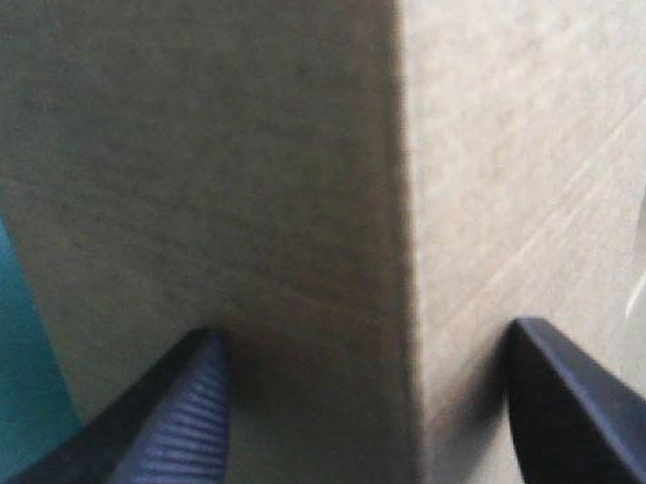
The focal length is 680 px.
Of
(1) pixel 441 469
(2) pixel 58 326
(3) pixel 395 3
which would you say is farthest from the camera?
(2) pixel 58 326

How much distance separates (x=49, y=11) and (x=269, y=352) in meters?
0.063

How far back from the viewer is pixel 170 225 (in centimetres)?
11.3

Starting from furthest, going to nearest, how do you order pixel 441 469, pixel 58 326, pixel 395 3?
1. pixel 58 326
2. pixel 441 469
3. pixel 395 3

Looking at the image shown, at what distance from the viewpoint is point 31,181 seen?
0.138 metres

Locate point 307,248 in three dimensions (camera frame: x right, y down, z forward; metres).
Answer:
(-0.002, 0.001, 0.093)

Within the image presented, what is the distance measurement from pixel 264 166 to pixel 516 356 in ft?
0.171

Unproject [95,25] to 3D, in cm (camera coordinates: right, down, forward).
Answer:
(-3.3, -3.2, 10.1)

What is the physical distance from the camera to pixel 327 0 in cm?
7.2

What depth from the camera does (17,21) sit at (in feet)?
0.375

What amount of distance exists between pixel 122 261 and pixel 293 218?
5.0cm

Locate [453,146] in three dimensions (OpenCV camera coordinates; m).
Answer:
(0.017, -0.012, 0.085)

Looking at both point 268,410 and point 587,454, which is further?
point 268,410

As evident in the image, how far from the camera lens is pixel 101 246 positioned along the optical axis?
0.132 meters

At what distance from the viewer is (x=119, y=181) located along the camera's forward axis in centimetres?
11.6

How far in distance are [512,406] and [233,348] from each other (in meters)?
0.047

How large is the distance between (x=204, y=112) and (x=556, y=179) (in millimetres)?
68

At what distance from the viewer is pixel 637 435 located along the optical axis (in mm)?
80

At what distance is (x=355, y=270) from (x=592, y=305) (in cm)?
11.1

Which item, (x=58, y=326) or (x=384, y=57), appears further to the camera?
(x=58, y=326)

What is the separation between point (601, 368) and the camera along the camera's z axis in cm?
9.6

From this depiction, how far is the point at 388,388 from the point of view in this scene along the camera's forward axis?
0.315 ft

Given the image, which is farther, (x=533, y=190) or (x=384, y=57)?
(x=533, y=190)
